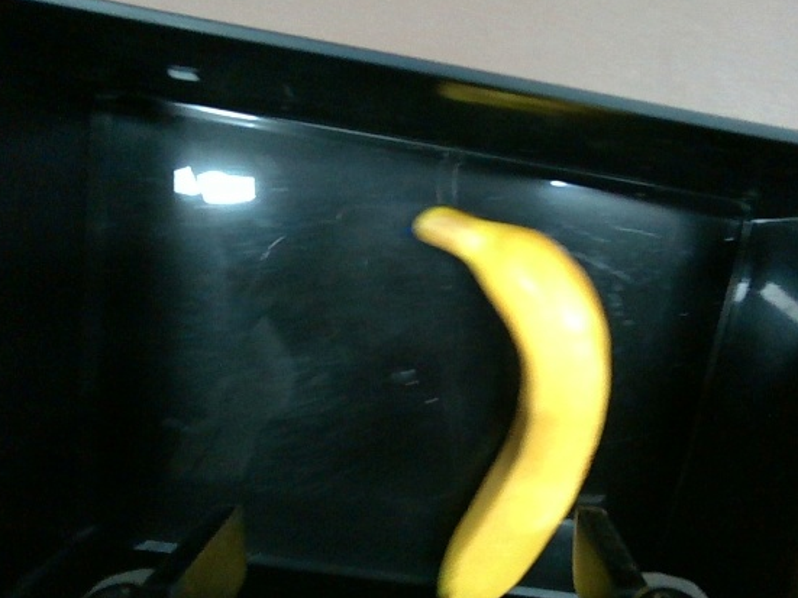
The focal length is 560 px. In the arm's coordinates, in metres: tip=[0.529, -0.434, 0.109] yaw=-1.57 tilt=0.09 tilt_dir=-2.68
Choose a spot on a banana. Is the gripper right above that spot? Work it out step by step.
Banana: pixel (545, 409)
Spot straight below the gripper: (414, 415)
Error right in the picture ≈ 0.055 m
Error up in the picture ≈ 0.014 m
Picture right, in the arm's axes = (cos(yaw), sin(yaw)) = (cos(-1.57), sin(-1.57)) = (0.001, -1.000)
Picture up, in the arm's axes = (-sin(yaw), cos(yaw)) = (1.000, 0.001)
Move = error right × picture right + error up × picture up = 0.055 × (0.001, -1.000) + 0.014 × (1.000, 0.001) = (0.014, -0.055) m
Target = tip + move = (0.529, -0.434) + (0.014, -0.055) = (0.543, -0.489) m
Length of the move = √(0.014² + (-0.055)²) = 0.057 m
Lined up (within 0.02 m)? 0.057 ≥ 0.02, so no
